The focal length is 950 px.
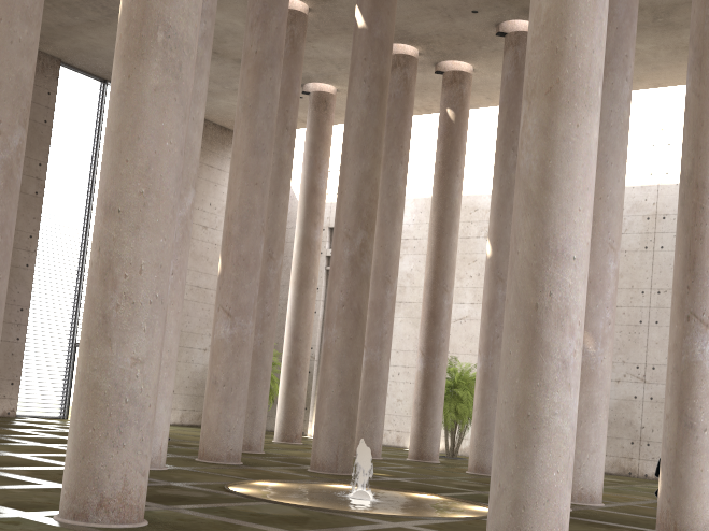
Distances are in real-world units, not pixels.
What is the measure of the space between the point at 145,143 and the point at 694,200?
7183 millimetres

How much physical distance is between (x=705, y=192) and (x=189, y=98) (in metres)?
6.79

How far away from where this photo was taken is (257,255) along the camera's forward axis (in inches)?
714

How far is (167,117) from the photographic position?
940cm

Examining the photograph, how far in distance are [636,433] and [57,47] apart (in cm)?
1952

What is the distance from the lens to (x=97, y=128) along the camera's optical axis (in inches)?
1173

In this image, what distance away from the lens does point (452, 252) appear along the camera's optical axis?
24867 mm

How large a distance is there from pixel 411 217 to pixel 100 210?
22.9 m

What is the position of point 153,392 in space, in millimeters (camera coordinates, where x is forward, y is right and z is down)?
(9216, -1948, 1236)

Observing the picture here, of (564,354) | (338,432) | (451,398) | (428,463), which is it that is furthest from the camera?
(451,398)

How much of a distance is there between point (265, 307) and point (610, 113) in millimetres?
8867

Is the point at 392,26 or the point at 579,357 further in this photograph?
the point at 392,26

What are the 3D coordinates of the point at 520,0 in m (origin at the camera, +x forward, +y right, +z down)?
(21.38, 3.66, -5.84)

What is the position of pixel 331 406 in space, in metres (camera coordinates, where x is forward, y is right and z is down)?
(17.55, -0.42, 2.62)

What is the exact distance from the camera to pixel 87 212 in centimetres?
2941

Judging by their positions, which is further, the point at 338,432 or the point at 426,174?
the point at 426,174

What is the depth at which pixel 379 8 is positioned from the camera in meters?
18.6

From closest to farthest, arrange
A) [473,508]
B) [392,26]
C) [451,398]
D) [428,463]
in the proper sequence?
1. [473,508]
2. [392,26]
3. [428,463]
4. [451,398]

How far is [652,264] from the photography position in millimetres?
26644

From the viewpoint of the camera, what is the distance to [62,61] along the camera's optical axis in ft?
94.2

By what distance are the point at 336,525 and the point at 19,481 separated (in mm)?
4194

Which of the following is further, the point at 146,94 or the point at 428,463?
the point at 428,463

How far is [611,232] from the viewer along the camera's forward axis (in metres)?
16.6
